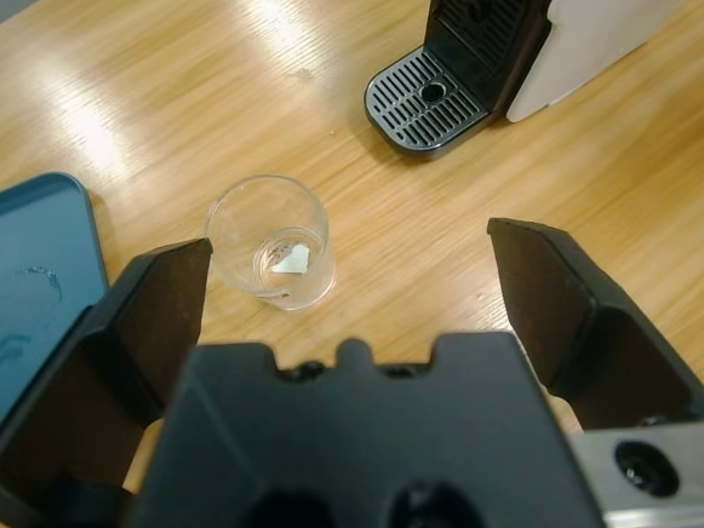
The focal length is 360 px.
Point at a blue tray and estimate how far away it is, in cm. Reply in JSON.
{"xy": [29, 271], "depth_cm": 28.9}
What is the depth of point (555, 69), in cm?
25.0
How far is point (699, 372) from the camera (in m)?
0.246
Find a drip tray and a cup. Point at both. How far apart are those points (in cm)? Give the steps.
Drip tray: pixel (417, 102), depth ≈ 28.4 cm
Cup: pixel (269, 224), depth ≈ 28.8 cm
Difference in the image plane ≈ 15.2 cm
Depth difference = 28.8 − 28.4 = 0.4 cm
Distance = √(difference in the image plane² + depth difference²) = √(15.2² + 0.4²) = 15.2 cm
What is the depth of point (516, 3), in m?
0.203
